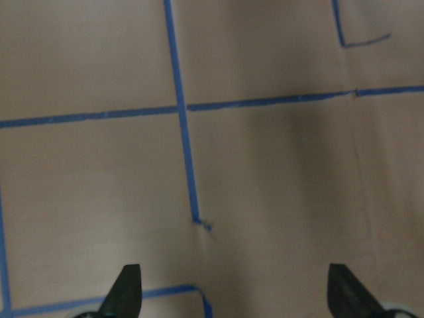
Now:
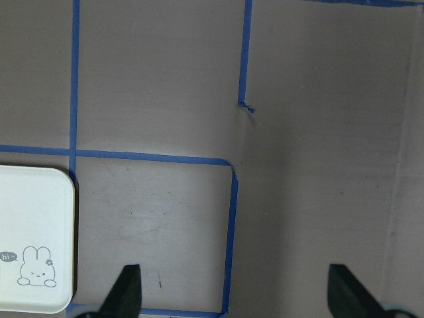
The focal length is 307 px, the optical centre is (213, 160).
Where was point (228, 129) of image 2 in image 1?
[188, 250]
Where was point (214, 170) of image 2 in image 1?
[179, 300]
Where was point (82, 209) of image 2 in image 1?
out of view
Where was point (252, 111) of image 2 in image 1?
[210, 228]
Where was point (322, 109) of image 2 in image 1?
[282, 209]
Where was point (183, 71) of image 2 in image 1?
[127, 197]
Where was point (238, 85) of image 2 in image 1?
[189, 200]
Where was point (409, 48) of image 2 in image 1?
[350, 134]
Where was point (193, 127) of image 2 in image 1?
[148, 256]
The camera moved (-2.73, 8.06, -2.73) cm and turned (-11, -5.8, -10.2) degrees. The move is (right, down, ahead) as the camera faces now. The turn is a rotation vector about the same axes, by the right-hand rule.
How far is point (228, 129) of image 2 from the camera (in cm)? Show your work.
Same point in image 1: (188, 250)
Lens distortion: small
Without the rotation = (188, 250) rotated by (11, 5.8, 10.2) degrees = (210, 186)
Parallax in y = 186 - 129 = 57 px
Pixels from centre = 186 - 160 = 26 px
Depth = (focal length · move down - pixels from centre · move ahead) / parallax = (307 · 8.06 - 26 · (-2.73)) / 57 = (2474.42 - (-70.98)) / 57 = 2545.4 / 57 = 44.7 cm
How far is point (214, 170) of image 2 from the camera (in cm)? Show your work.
Same point in image 1: (179, 300)
Lens distortion: small
Without the rotation = (179, 300) rotated by (11, 5.8, 10.2) degrees = (194, 228)
Parallax in y = 228 - 170 = 58 px
Pixels from centre = 228 - 160 = 68 px
Depth = (focal length · move down - pixels from centre · move ahead) / parallax = (307 · 8.06 - 68 · (-2.73)) / 58 = (2474.42 - (-185.64)) / 58 = 2660.06 / 58 = 45.9 cm
